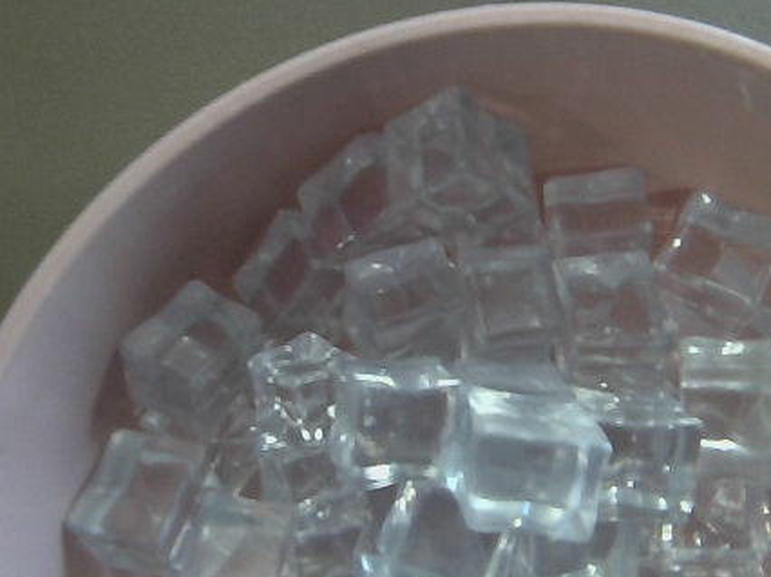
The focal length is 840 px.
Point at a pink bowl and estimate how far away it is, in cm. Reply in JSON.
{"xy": [685, 100], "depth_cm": 15.7}
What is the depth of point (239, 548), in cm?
17.6
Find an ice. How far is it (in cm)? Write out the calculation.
Location: (127, 516)
Opposite edges: (107, 565), (159, 436)
Span in pixels = √((159 - 107)² + (565 - 436)²) = 139 px
Physical span ≈ 2.8 cm
Depth = focal length × physical span / span in pixels = 840 × 2.8 / 139 = 16.9 cm
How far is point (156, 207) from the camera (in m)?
0.140
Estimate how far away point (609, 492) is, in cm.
17.4
